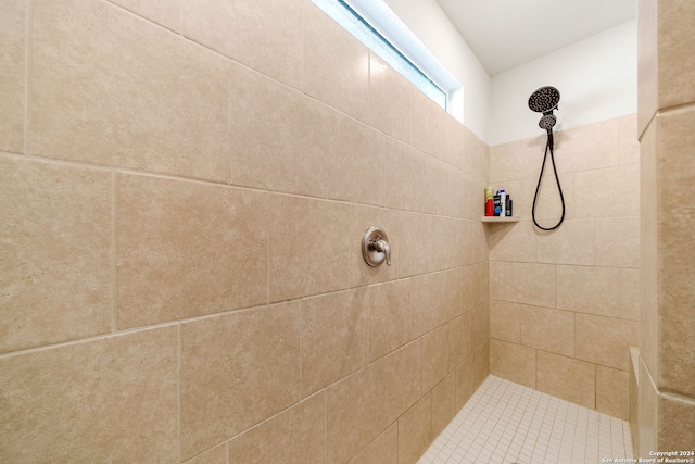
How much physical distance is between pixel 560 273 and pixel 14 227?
2304 millimetres

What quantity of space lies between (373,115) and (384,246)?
511mm

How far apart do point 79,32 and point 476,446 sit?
2.02 meters

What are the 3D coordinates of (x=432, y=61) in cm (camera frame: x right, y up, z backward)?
(46, 93, -144)

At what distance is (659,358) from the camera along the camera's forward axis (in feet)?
0.94

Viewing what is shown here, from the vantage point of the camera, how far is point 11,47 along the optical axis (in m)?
0.41

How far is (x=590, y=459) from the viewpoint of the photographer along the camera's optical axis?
4.12 feet

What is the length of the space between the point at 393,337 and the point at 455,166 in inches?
41.3

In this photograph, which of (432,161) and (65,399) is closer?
(65,399)

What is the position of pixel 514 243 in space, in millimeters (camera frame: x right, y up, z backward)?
(1189, -85, -1881)

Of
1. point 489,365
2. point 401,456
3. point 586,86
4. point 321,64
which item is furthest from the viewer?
point 489,365

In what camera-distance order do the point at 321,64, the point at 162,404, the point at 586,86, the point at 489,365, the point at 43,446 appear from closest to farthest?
1. the point at 43,446
2. the point at 162,404
3. the point at 321,64
4. the point at 586,86
5. the point at 489,365

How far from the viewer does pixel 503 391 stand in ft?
5.84

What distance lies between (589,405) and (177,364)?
2.25 m

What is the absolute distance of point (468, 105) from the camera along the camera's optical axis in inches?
68.5

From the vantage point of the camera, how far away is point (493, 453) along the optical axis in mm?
1282

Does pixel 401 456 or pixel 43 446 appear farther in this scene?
pixel 401 456

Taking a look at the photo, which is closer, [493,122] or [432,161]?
[432,161]

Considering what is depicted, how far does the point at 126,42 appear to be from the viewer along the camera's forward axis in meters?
0.50

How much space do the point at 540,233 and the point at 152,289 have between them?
2102 mm

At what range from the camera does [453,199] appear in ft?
5.04

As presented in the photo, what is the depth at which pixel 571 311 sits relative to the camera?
1.66 meters

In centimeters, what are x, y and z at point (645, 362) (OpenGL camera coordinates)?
(41, -18, -36)
